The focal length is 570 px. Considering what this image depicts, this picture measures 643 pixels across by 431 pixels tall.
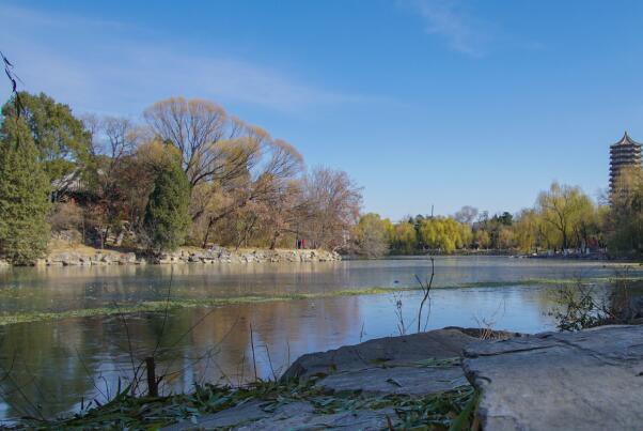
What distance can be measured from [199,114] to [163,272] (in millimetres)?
20172

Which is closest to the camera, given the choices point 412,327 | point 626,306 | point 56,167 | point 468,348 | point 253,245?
point 468,348

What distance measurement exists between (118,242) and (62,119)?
965 centimetres

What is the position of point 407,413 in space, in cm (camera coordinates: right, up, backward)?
(32, -73, -212)

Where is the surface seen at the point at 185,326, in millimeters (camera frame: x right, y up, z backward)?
(-2531, -2064, -10664)

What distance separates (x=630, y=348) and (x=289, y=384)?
1923 mm

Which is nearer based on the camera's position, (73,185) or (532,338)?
(532,338)

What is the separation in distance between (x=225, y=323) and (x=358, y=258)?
46.1 meters

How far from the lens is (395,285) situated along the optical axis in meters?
20.1

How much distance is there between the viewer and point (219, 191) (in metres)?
45.7

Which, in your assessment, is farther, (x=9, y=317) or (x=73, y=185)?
(x=73, y=185)

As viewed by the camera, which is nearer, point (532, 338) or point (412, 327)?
point (532, 338)

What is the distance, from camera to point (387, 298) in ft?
51.3

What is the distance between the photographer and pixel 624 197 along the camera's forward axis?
146 feet

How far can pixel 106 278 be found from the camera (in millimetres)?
23141

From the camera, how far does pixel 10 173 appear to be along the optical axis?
3247cm

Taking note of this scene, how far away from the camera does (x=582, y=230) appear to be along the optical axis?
62.9 m

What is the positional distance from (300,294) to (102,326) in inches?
268

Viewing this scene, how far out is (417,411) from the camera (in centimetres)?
212

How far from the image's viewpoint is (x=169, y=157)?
4216 cm

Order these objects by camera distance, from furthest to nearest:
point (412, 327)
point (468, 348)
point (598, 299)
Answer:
point (598, 299)
point (412, 327)
point (468, 348)

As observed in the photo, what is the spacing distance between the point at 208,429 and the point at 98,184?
44.7 m

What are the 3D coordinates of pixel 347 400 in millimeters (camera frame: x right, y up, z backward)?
(120, -849, -2637)
